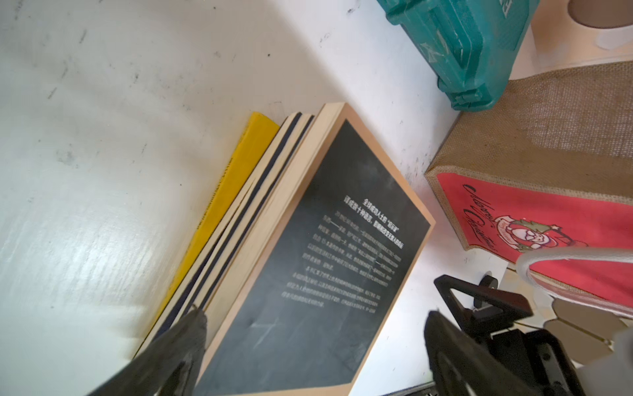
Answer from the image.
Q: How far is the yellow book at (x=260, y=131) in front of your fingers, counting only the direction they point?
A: About 11.4 cm, forward only.
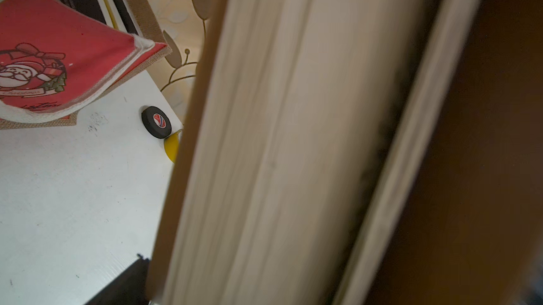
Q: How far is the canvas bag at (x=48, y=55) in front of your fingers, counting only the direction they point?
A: About 19.7 cm, forward only.
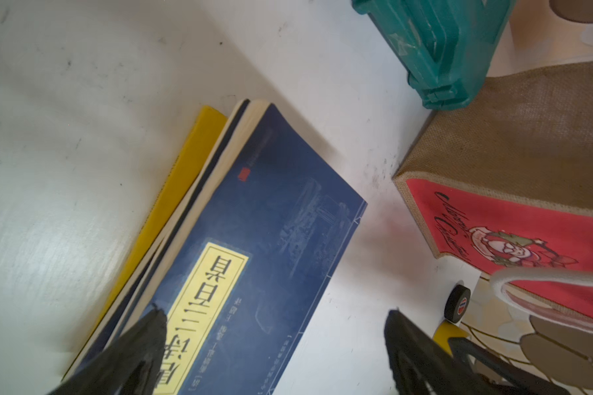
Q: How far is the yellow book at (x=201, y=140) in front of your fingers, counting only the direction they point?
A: About 9.3 cm, forward only.
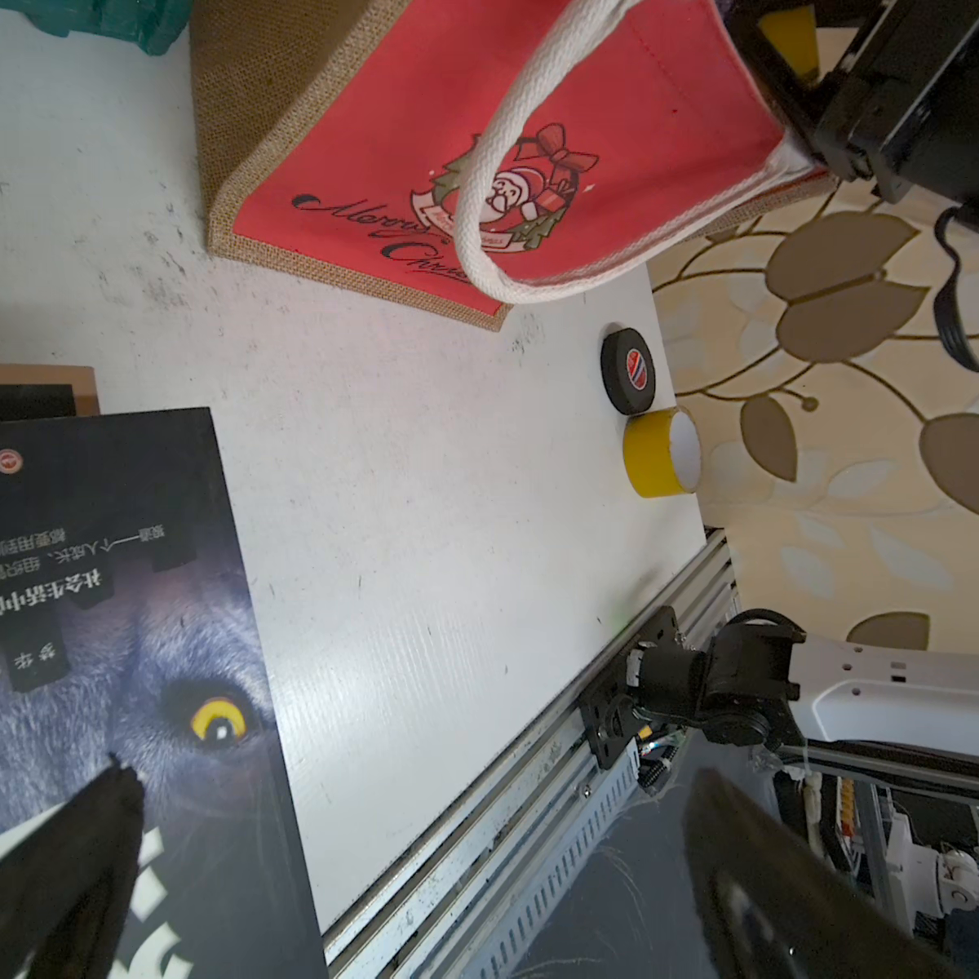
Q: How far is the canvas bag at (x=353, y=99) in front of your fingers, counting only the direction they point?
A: About 20.2 cm, forward only.
